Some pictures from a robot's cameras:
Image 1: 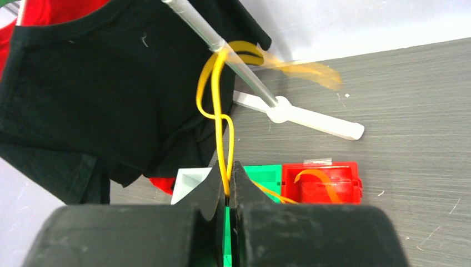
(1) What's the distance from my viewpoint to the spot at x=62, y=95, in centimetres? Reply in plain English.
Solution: About 32.7 cm from the camera.
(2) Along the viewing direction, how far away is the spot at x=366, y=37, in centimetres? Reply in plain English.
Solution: 51.6 cm.
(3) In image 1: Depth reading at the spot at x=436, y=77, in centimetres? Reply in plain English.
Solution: The depth is 43.4 cm.
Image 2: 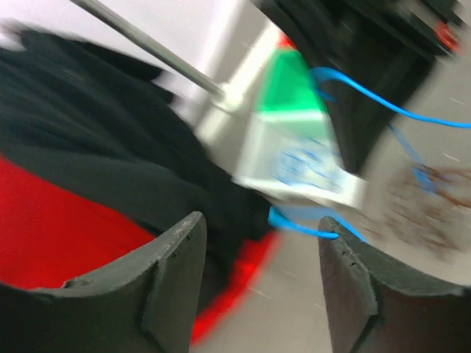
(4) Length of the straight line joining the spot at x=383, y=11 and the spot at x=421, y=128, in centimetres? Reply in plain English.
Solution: About 33.9 cm, straight-line.
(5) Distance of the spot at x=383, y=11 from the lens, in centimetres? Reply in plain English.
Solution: That's 15.5 cm.
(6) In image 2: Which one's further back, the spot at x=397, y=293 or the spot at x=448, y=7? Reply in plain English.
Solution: The spot at x=448, y=7 lies farther out.
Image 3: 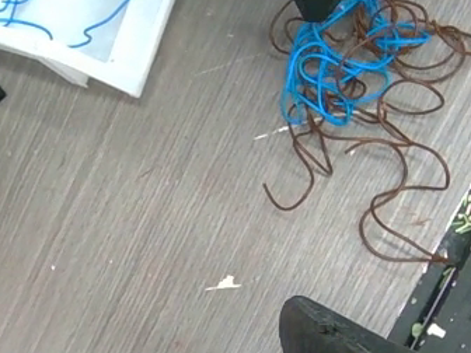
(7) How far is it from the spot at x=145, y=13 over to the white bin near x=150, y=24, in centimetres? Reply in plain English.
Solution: About 0.8 cm.
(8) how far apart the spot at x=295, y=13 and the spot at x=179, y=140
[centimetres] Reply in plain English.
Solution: Close to 11.0 cm.
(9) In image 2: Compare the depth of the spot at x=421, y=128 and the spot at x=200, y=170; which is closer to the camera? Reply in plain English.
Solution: The spot at x=421, y=128 is closer.
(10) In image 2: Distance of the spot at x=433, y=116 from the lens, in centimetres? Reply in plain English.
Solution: Somewhere near 43.2 cm.
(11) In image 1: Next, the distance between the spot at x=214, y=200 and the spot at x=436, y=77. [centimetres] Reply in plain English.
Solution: Close to 53.2 cm.
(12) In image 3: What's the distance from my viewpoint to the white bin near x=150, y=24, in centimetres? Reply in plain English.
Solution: That's 40.0 cm.
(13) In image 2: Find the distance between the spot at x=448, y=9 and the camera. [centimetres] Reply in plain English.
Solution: That's 15.7 cm.
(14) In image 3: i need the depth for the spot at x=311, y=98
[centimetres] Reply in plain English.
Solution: The camera is 40.7 cm from the spot at x=311, y=98.
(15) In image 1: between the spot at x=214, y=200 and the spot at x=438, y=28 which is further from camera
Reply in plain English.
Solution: My answer is the spot at x=438, y=28.
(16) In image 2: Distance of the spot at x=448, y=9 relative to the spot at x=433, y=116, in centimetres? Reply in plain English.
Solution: approx 32.0 cm
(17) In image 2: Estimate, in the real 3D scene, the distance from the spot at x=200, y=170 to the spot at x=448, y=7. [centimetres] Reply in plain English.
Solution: 53.0 cm or so.
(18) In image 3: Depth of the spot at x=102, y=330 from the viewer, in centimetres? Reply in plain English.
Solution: 40.9 cm from the camera.
